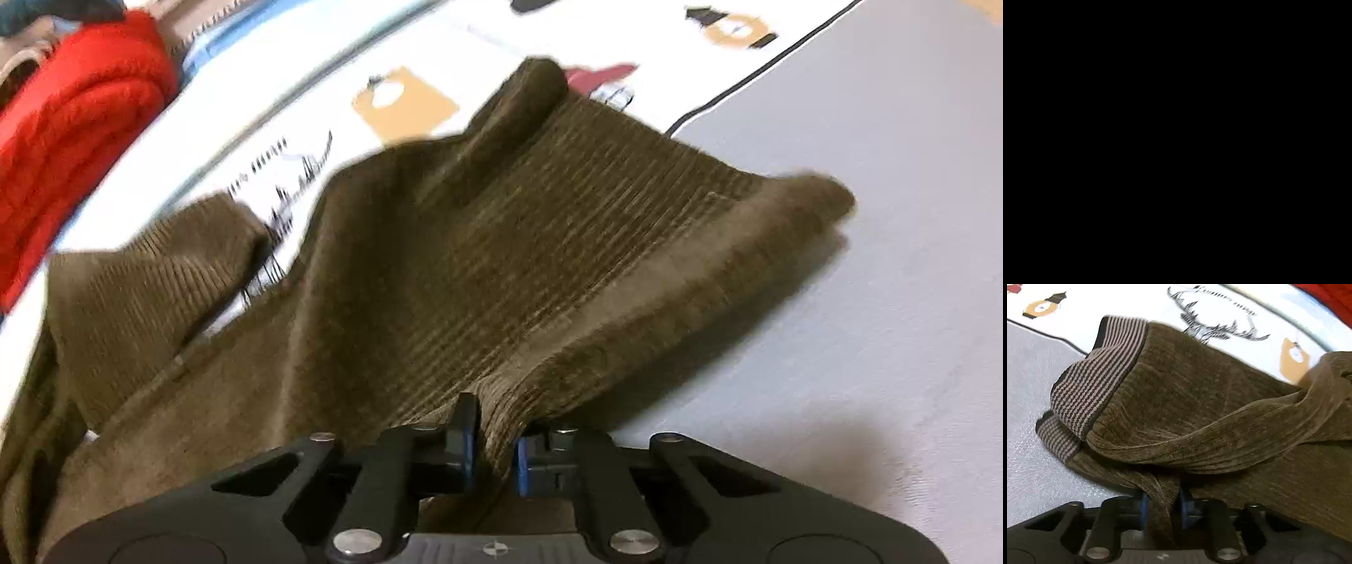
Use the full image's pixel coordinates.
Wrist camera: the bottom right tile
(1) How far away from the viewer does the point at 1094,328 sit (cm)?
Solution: The point at 1094,328 sits about 28.3 centimetres away.
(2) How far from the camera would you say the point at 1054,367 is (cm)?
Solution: Roughly 24.0 centimetres.
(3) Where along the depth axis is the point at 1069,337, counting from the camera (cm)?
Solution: About 26.8 centimetres from the camera.
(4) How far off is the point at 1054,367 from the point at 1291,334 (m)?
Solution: 0.433 metres
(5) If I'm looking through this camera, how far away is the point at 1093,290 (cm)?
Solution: 33.1 centimetres.
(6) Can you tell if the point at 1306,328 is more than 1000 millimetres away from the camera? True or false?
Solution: False.
